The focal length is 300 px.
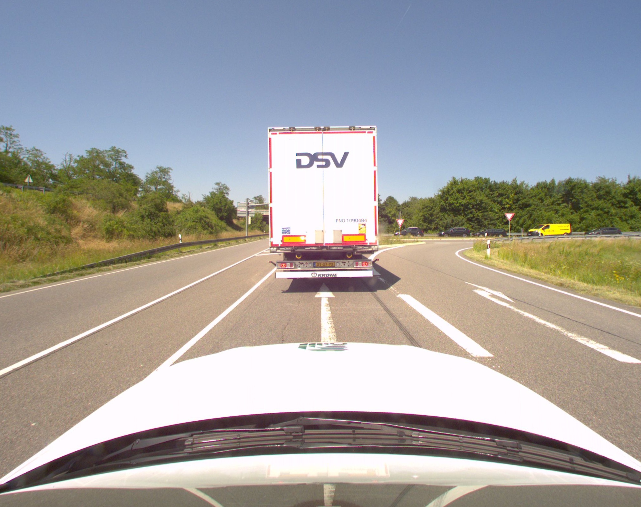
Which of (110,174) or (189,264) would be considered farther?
(110,174)

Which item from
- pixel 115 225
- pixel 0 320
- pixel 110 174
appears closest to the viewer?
pixel 0 320

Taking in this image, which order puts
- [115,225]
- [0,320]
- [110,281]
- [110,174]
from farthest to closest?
[110,174] → [115,225] → [110,281] → [0,320]

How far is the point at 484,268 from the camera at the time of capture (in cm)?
1207

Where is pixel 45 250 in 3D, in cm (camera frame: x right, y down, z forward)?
(-1352, -17, 1470)

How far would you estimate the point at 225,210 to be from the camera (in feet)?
232

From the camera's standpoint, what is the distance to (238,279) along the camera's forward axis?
30.8ft

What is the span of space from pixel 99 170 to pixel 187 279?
59991 millimetres

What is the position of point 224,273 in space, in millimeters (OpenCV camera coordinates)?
(-3478, 673, 10905)

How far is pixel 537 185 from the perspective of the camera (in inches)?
2171

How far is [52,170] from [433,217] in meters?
61.1

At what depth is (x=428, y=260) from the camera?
48.5 ft

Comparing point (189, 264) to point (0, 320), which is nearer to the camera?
point (0, 320)

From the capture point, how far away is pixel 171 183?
75888mm

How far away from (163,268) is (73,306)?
615 cm

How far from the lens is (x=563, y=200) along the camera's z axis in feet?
180

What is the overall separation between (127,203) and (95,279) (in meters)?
24.4

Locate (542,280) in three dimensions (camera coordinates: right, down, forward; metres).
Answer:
(6.69, 0.79, 9.18)

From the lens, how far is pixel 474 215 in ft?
164

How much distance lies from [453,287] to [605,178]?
74.3 m

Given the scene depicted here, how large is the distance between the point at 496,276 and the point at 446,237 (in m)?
30.5

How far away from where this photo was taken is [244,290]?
302 inches

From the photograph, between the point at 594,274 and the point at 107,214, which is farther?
the point at 107,214
